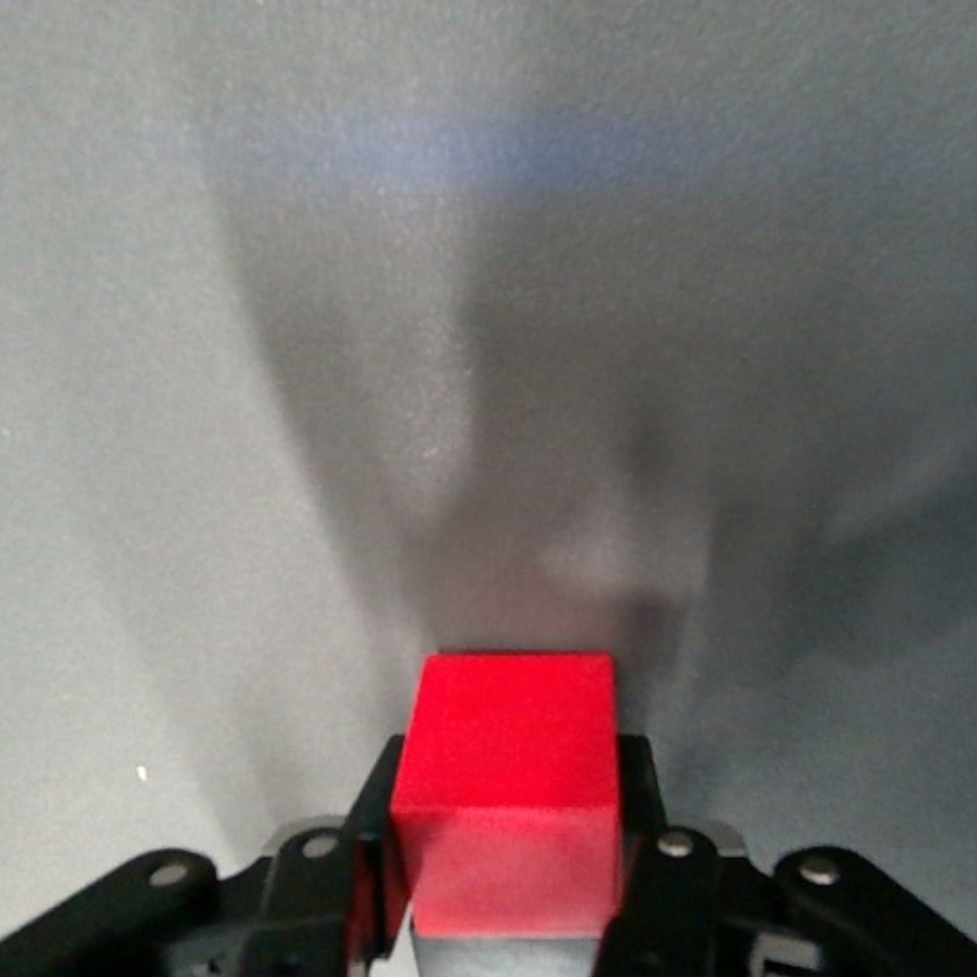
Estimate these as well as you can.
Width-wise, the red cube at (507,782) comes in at 0.035 metres.
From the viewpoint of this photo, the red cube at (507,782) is 0.127 metres away.
